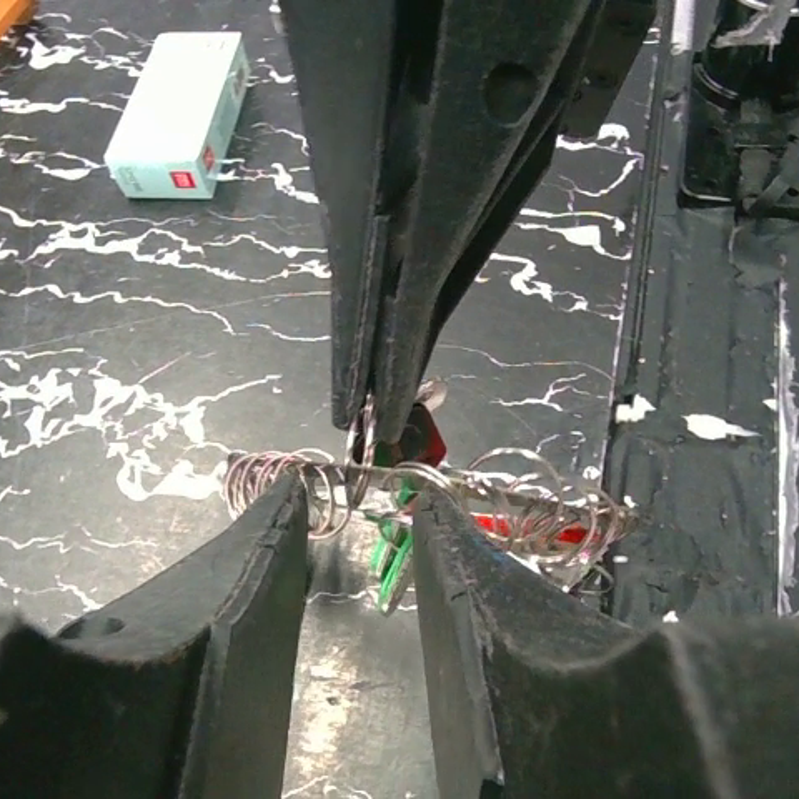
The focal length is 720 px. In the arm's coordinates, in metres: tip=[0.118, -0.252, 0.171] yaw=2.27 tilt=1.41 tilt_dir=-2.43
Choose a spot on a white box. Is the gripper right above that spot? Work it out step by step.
White box: at (167, 145)
Going straight down, the gripper lands at: (403, 652)
Error right in the image ≈ -0.124 m
Error up in the image ≈ 0.272 m
Image right, in the arm's axes = (cos(yaw), sin(yaw)) = (cos(2.27), sin(2.27)) = (-0.644, 0.765)
Image up, in the arm's axes = (-sin(yaw), cos(yaw)) = (-0.765, -0.644)
Move = error right × image right + error up × image up = -0.124 × (-0.644, 0.765) + 0.272 × (-0.765, -0.644) = (-0.128, -0.270) m
Goal = tip + move = (0.118, -0.252) + (-0.128, -0.270) = (-0.010, -0.522) m
Length of the move = √((-0.128)² + (-0.270)²) = 0.299 m
Lined up (within 0.02 m)? 0.299 ≥ 0.02, so no
